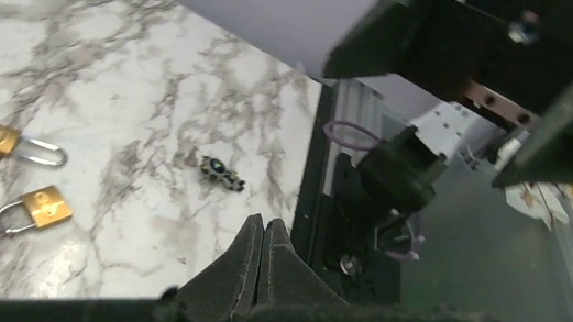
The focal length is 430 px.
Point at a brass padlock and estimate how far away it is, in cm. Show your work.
Location: (45, 203)
Opposite edges: (25, 193), (37, 228)
Size in the image = √((37 − 25)² + (228 − 193)²) = 37 px
Physical size ≈ 3.4 cm
Depth = focal length × physical size / size in the image = 430 × 3.4 / 37 = 39.5 cm
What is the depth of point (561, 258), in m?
0.784
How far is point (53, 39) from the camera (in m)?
0.519
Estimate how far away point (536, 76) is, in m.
0.221
